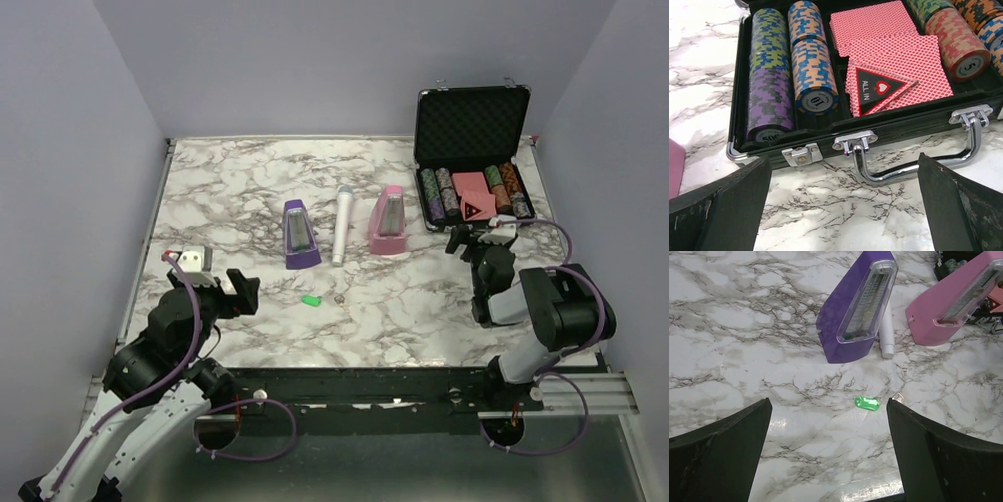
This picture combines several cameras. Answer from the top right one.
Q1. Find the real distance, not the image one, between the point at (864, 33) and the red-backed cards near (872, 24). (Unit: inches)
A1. Estimated: 0.8 in.

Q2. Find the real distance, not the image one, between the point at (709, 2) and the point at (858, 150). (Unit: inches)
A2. Estimated: 15.5 in.

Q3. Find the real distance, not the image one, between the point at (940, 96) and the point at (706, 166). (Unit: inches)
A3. Estimated: 9.0 in.

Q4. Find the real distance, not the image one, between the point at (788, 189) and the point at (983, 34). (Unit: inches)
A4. Estimated: 9.2 in.

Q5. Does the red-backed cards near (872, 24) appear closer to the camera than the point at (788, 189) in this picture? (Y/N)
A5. N

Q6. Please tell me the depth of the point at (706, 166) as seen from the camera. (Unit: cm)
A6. 25.1 cm.

